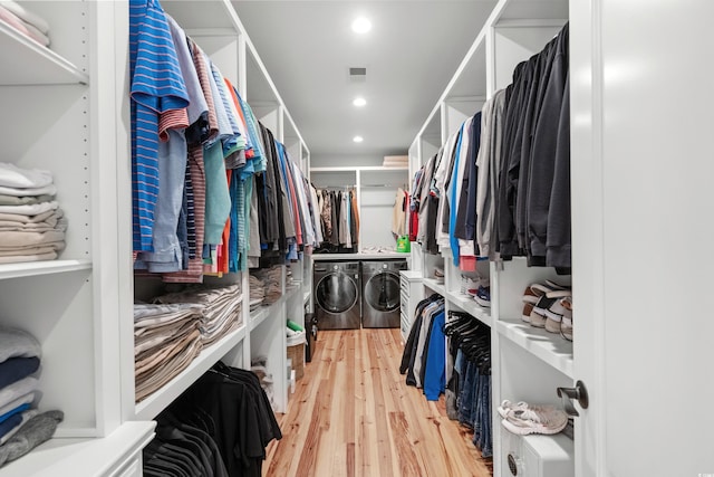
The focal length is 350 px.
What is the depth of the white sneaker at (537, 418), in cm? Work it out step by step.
Edge pixels: (501, 421), (568, 419)
Actual span across the view ≈ 25.1 cm
Apparent span = √((568 − 501)² + (421 − 419)²) = 67 px
Distance from the camera = focal length × actual span ÷ apparent span = 350 × 25.1 ÷ 67 = 131.1 cm
